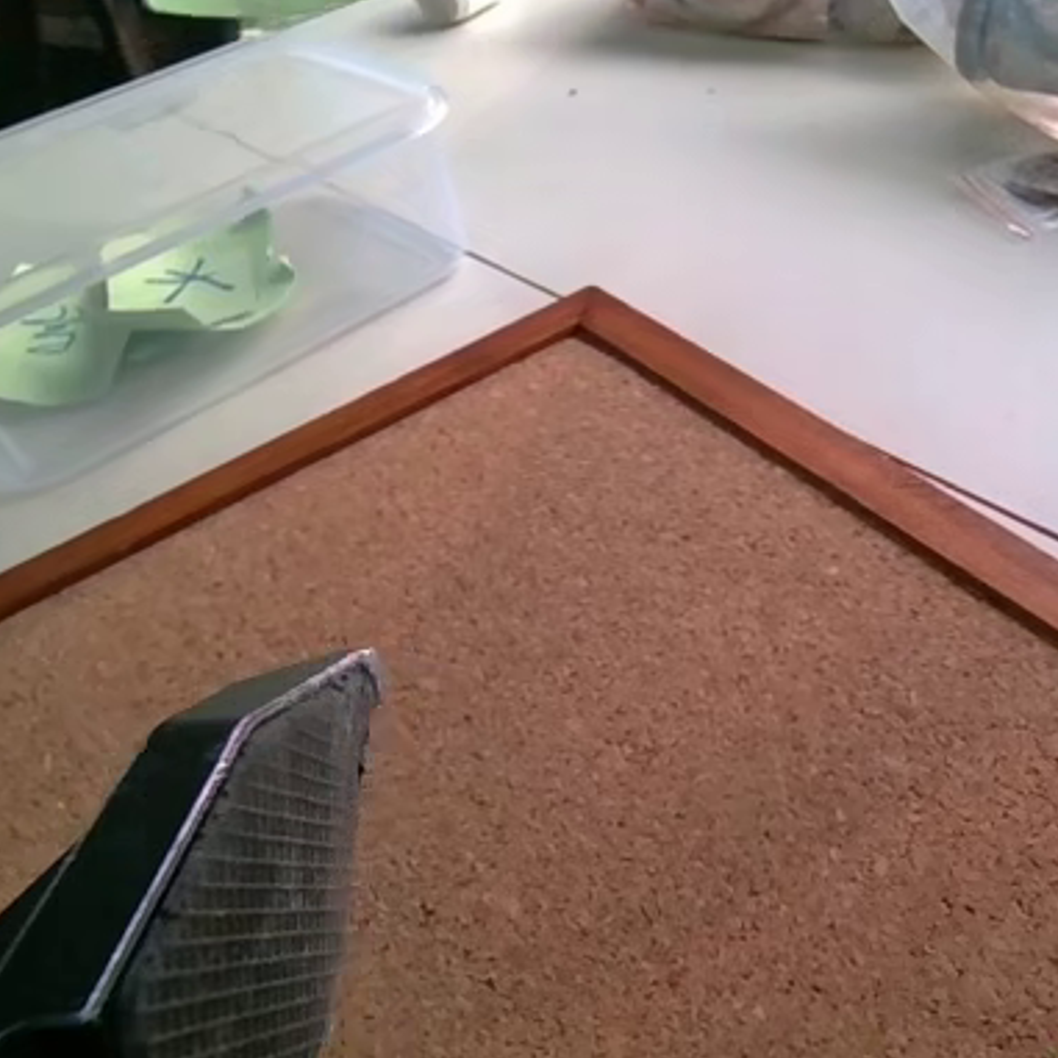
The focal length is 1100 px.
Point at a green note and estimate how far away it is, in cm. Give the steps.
Pixel: (220, 284)
Edge pixels: (122, 324), (283, 256)
Span in pixels = sqrt((283 - 122)^2 + (324 - 256)^2) = 175 px
True span: about 6.2 cm
Depth = focal length * true span / span in pixels = 1100 * 6.2 / 175 = 39.0 cm
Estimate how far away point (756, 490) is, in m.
0.286
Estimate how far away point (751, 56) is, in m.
0.534
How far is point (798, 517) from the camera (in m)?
0.276
